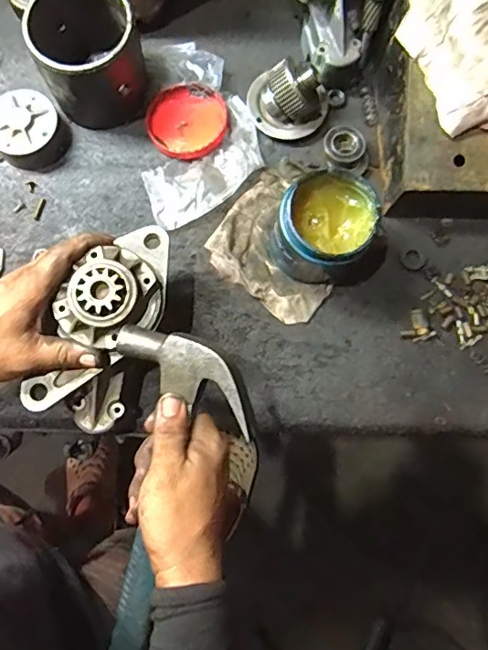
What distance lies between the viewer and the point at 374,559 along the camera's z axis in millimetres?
1347

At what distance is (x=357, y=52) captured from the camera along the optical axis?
1.808 feet

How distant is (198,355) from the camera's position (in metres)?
0.408

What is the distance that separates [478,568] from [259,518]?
0.541 meters

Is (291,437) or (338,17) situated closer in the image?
(338,17)

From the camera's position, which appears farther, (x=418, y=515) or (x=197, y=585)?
(x=418, y=515)

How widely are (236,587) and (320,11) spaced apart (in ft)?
4.040

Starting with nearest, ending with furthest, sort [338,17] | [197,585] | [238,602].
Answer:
[197,585] < [338,17] < [238,602]

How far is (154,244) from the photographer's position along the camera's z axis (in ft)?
1.571

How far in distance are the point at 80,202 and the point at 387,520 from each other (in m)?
1.161

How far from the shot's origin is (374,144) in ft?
1.918

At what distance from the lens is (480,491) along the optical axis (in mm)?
1369

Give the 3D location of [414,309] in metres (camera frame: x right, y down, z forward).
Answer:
(0.180, -0.018, 0.555)

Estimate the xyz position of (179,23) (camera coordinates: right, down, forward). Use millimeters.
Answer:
(-78, -367, 590)

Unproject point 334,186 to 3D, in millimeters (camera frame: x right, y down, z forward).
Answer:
(87, -134, 487)

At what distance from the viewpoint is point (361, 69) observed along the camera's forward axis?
601mm

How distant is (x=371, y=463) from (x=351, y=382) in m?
0.914

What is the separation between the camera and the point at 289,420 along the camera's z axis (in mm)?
541

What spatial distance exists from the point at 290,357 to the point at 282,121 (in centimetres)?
26.6

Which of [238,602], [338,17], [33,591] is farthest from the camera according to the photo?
[238,602]

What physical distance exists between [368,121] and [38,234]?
39.7 centimetres

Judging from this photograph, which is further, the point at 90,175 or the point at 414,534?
the point at 414,534

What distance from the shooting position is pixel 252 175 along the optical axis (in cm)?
56.1
